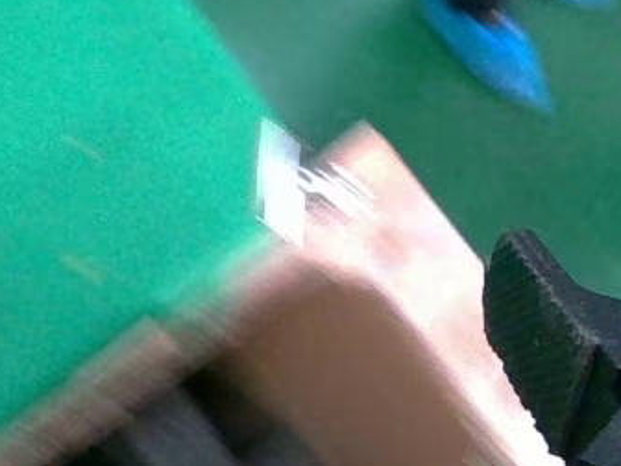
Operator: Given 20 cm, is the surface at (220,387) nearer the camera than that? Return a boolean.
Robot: False
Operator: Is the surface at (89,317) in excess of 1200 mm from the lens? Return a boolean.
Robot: False
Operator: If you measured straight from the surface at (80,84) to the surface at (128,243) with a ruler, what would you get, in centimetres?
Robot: 13.3 cm
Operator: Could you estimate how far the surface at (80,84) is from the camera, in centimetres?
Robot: 59.1 cm
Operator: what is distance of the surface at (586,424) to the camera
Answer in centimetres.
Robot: 12.5 cm
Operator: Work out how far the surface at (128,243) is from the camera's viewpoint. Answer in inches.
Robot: 21.9 in
